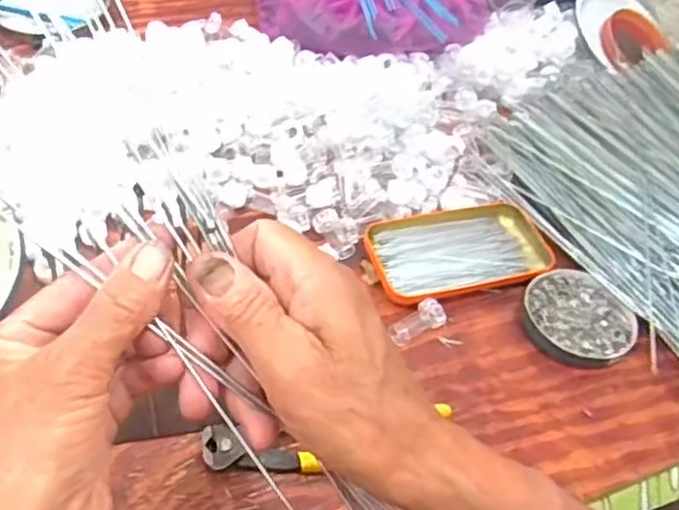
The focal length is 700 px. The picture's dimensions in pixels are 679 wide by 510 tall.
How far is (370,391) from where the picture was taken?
263 millimetres

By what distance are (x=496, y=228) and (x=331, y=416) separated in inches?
15.47

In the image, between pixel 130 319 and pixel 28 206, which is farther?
pixel 28 206

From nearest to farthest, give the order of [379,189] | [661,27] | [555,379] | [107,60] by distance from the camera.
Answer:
[555,379] → [379,189] → [107,60] → [661,27]

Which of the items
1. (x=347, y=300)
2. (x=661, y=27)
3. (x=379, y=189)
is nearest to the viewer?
(x=347, y=300)

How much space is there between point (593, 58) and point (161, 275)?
653mm

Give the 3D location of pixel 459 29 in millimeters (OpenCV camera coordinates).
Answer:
(127, -241, 753)

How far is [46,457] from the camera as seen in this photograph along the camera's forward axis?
0.23m

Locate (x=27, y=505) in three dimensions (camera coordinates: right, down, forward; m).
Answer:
(-0.103, 0.083, 0.223)

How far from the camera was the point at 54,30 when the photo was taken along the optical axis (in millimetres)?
715

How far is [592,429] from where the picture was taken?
50.8cm

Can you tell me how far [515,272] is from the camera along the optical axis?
59.0 cm

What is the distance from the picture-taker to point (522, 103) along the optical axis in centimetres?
71.1

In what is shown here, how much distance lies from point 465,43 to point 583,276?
0.31 meters

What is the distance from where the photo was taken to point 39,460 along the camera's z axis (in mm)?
227

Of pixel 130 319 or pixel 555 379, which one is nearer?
pixel 130 319

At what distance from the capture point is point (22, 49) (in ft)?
2.31

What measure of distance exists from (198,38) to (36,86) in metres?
0.18

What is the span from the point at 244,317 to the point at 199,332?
32 mm

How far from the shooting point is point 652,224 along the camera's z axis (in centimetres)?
59.7

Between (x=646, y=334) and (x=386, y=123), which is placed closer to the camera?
(x=646, y=334)

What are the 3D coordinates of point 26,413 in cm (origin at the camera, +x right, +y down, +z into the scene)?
(-10.8, 5.5, 23.2)

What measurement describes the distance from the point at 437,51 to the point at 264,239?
20.54 inches
